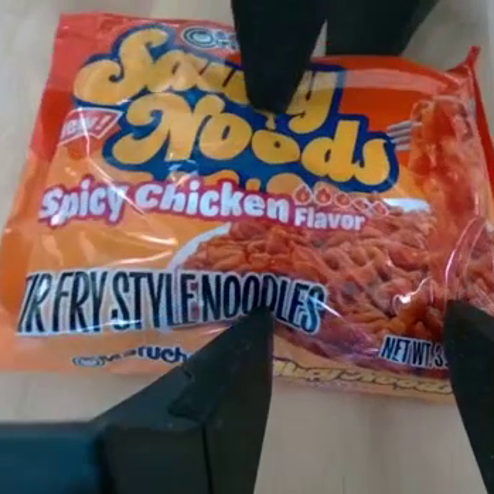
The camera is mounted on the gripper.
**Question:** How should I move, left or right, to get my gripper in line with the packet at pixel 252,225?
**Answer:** Left

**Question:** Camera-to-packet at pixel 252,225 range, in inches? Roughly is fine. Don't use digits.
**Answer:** Four inches

